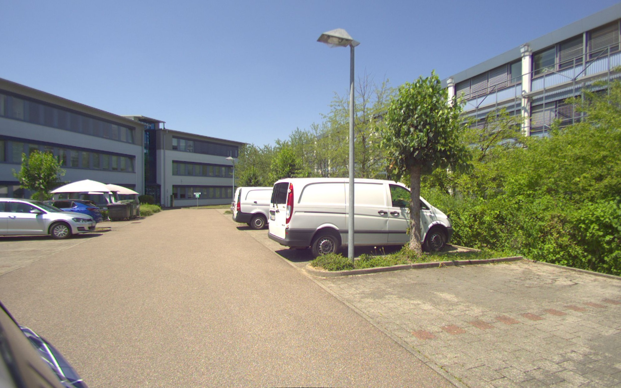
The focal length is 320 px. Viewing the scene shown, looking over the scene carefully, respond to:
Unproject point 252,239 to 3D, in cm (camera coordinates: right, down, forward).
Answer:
(-183, 158, 1118)

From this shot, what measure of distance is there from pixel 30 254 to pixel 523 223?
13099 millimetres

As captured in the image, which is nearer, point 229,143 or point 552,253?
point 552,253

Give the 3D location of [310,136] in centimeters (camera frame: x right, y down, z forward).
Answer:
(51, -657, 3879)

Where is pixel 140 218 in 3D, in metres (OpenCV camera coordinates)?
(-12.40, 1.87, 24.17)

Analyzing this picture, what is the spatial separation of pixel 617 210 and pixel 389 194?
422cm

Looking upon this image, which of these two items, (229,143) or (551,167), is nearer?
(551,167)

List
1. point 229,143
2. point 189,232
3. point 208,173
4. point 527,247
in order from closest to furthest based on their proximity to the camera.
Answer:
point 527,247, point 189,232, point 208,173, point 229,143

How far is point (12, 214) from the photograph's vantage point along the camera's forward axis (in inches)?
445

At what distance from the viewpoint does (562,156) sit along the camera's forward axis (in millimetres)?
9022

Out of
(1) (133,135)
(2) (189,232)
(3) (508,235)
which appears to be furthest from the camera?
(1) (133,135)

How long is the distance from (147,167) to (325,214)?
128 ft

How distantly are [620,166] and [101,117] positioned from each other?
37658mm

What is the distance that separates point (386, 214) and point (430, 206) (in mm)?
1475

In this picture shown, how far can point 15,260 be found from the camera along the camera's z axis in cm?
792

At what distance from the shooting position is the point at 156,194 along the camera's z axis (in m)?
40.9

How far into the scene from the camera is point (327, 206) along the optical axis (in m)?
7.32

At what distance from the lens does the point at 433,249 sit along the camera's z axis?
8457 millimetres

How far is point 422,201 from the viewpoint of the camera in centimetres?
692

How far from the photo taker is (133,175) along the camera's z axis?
1454 inches

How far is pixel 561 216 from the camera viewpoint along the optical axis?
707 cm

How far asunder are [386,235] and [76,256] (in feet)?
26.4

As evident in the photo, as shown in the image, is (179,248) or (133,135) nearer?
(179,248)
